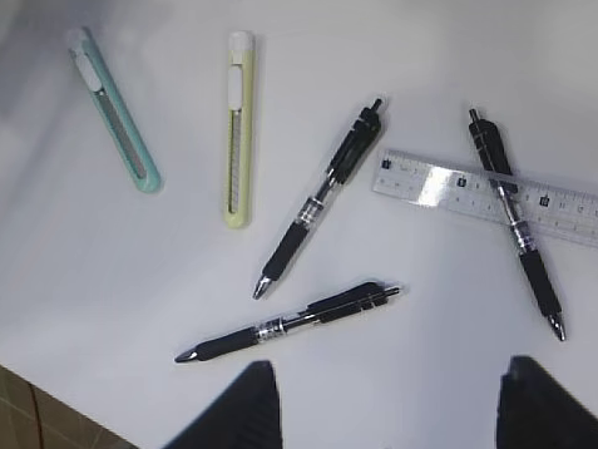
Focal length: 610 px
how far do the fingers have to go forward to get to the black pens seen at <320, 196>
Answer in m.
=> 0.265 m
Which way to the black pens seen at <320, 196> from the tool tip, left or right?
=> left
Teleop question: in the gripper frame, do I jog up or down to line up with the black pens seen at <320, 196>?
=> down
